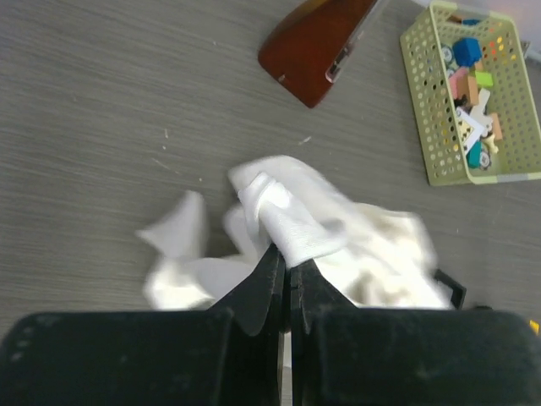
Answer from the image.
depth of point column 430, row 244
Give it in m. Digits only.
0.572
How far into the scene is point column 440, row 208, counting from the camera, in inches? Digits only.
23.4
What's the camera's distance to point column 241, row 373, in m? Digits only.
0.045
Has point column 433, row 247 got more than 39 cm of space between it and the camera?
yes
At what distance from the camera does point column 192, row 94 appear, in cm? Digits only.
46.5
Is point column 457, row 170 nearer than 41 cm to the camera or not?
no
